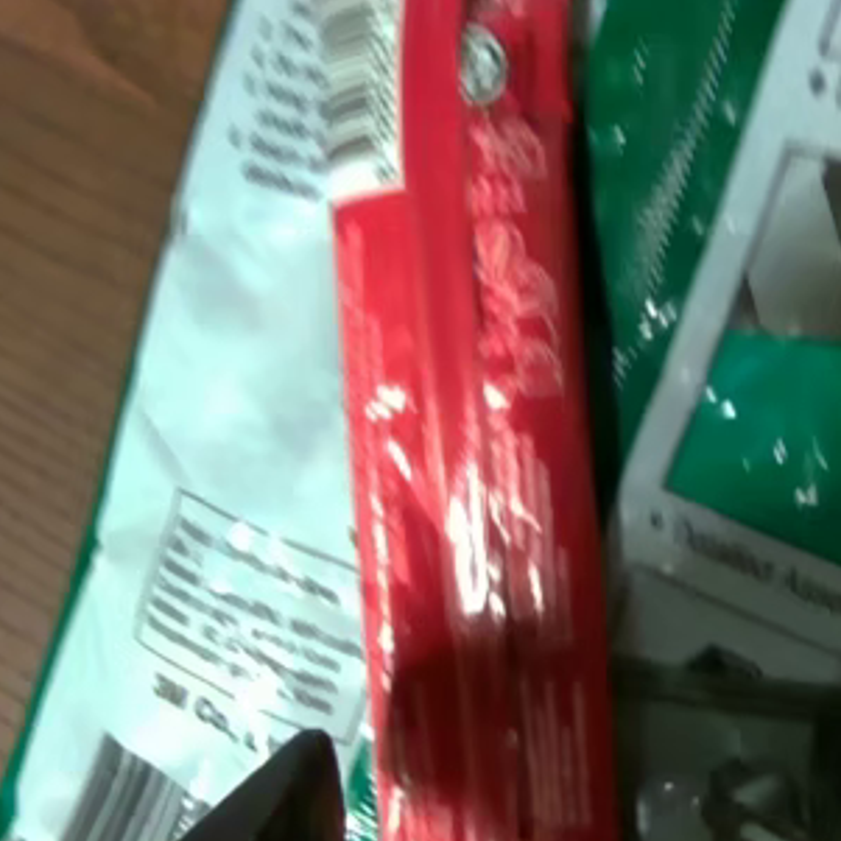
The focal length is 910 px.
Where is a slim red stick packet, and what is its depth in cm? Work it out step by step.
Position in the image: (445, 34)
Edges: (352, 474), (586, 461)
Size in the image = √((586 - 352)² + (474 - 461)²) = 234 px
True size ≈ 2.6 cm
Depth = focal length · true size / size in the image = 910 · 2.6 / 234 = 10.1 cm
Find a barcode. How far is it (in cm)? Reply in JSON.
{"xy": [359, 138], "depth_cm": 9.8}
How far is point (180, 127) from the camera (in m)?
0.13
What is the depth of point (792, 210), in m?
0.09
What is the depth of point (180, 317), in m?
0.12
